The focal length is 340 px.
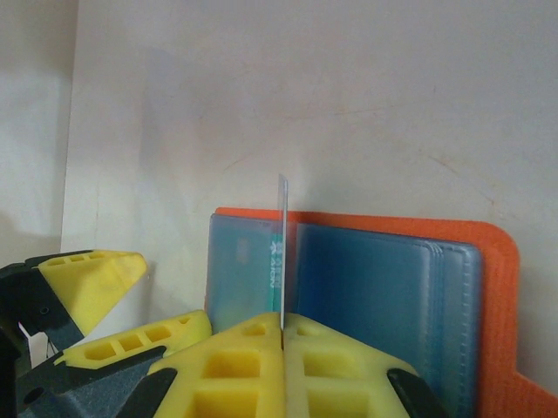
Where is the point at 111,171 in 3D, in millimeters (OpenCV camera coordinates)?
(-170, -38, 348)

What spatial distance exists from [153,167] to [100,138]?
0.552ft

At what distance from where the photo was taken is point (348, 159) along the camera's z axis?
0.407 feet

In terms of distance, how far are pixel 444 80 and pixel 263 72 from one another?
0.295 feet

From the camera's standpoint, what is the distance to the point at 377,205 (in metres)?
0.114

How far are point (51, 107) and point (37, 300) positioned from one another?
0.465m

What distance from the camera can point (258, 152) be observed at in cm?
16.4

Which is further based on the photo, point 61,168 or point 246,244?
point 61,168

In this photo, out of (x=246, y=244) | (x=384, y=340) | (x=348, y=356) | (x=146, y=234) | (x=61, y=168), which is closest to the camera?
(x=348, y=356)

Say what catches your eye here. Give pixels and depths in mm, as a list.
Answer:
- orange card holder (366,225): 114 mm

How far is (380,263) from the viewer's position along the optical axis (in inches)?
3.84

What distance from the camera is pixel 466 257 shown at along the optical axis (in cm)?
8.0

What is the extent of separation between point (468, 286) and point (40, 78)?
0.663m

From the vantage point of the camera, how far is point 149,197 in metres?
0.264

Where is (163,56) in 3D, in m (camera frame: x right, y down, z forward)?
(-0.087, -0.117, 0.259)

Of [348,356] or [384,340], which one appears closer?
[348,356]

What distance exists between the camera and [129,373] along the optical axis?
12.5 centimetres

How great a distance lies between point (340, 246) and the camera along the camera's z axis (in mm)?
111
